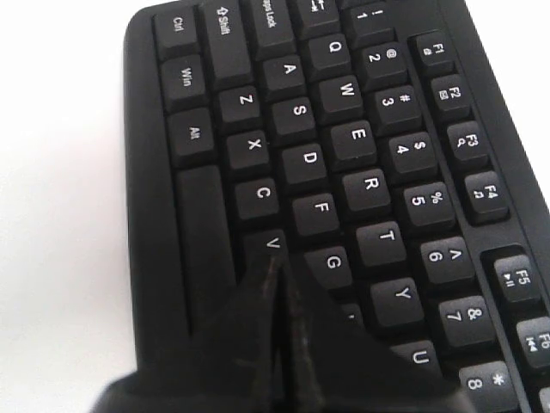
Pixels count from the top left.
Prompt: the depth at pixel (216,278)?
a) 103 mm b) 73 mm c) 144 mm d) 203 mm
Response: c

Prompt: What is the depth value of pixel (207,304)?
a) 142 mm b) 274 mm
Response: a

Prompt: Which has the larger depth value, pixel (27,24) or pixel (110,268)?
a) pixel (27,24) b) pixel (110,268)
Response: a

Prompt: Estimate how far from the lens pixel (72,206) is.
a) 173 mm b) 115 mm
Response: a

Prompt: Camera-wise, pixel (28,319) or pixel (549,291), which is closer?
a) pixel (28,319) b) pixel (549,291)
Response: b

Prompt: How far is pixel (27,24) to pixel (72,206)?
a) 51 mm b) 97 mm
Response: b

